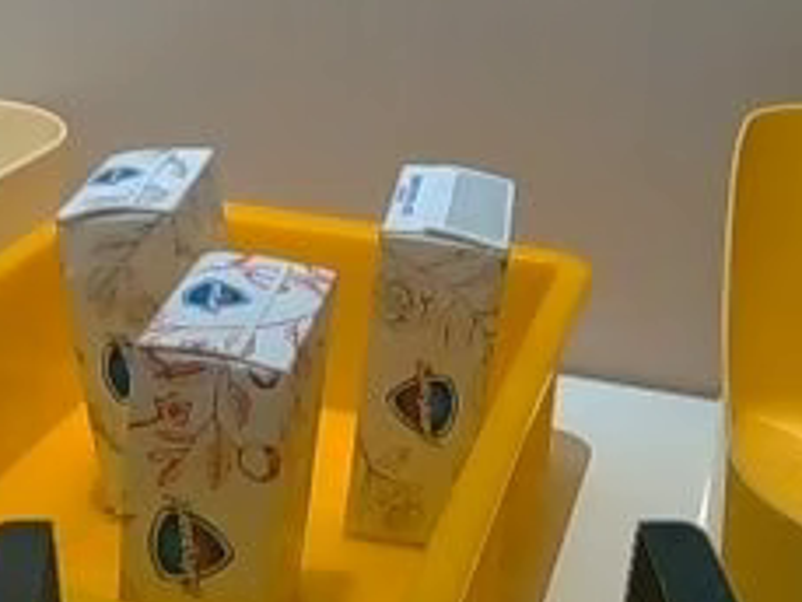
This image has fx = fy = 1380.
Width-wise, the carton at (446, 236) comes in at 3.3 centimetres.
